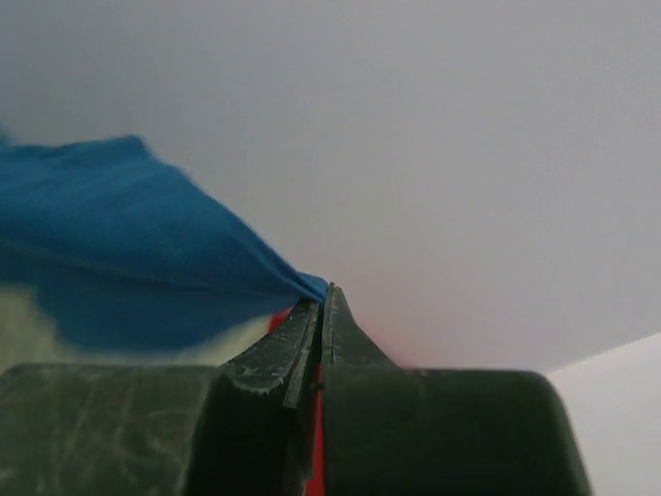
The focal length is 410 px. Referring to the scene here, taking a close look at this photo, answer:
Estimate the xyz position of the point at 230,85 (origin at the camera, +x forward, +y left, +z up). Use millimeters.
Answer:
(327, 87, 130)

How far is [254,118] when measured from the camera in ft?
1.127

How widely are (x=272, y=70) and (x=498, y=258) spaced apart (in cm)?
26.8

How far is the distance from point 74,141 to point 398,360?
1.472 ft

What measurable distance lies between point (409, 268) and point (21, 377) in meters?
0.405

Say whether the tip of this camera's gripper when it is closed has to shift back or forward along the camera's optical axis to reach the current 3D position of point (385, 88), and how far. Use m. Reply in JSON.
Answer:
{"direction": "forward", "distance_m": 0.158}

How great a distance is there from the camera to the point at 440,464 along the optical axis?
29 millimetres

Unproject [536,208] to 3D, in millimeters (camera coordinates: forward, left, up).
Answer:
(351, -172, 33)

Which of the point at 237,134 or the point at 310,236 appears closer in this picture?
the point at 237,134

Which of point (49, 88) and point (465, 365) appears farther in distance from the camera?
point (465, 365)

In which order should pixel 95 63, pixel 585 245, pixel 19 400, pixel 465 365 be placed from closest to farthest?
1. pixel 19 400
2. pixel 95 63
3. pixel 585 245
4. pixel 465 365

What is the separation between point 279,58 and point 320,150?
81 millimetres

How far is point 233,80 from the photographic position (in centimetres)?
32.4

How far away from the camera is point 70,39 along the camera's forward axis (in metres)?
0.326

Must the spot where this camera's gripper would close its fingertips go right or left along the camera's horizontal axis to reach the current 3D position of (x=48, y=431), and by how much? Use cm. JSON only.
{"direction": "left", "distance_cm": 1.7}

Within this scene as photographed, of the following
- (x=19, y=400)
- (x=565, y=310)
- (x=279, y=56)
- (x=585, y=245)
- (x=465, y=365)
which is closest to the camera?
(x=19, y=400)

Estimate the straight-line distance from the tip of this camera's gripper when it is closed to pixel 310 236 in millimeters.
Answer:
274

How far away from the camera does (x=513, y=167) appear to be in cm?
33.0

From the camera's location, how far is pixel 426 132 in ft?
1.065

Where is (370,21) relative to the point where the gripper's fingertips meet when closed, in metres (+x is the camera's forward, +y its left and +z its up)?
(0.129, -0.027, 0.174)

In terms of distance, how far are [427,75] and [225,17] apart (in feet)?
0.503

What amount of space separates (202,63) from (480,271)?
0.317 metres

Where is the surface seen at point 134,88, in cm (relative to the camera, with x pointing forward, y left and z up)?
(34.5, 17.5, 13.5)

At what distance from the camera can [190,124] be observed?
359 millimetres

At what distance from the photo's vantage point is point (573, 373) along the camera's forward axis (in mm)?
473

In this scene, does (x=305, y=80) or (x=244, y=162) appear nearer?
(x=305, y=80)

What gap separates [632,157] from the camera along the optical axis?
1.008ft
